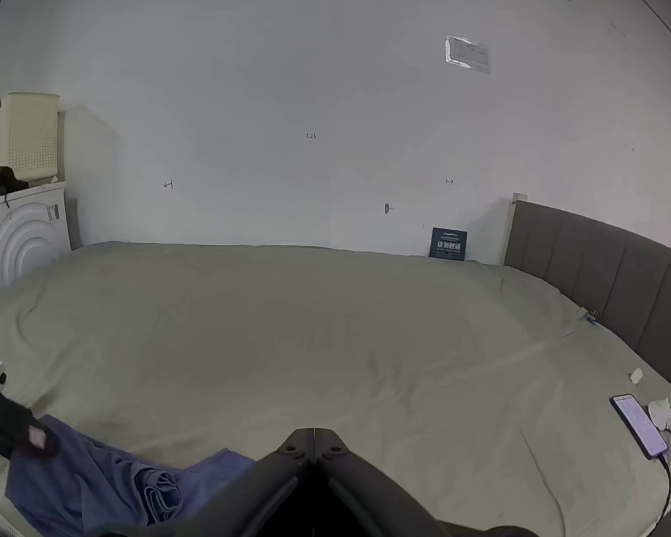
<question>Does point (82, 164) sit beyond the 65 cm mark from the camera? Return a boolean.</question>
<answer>True</answer>
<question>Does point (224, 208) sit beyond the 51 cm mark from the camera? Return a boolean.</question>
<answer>True</answer>
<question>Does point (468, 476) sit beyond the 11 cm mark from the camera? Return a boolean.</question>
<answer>True</answer>
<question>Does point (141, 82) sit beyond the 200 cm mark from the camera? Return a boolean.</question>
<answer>False</answer>
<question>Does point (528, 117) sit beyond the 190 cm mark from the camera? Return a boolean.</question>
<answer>False</answer>
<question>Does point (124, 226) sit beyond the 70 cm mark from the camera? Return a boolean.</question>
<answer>True</answer>
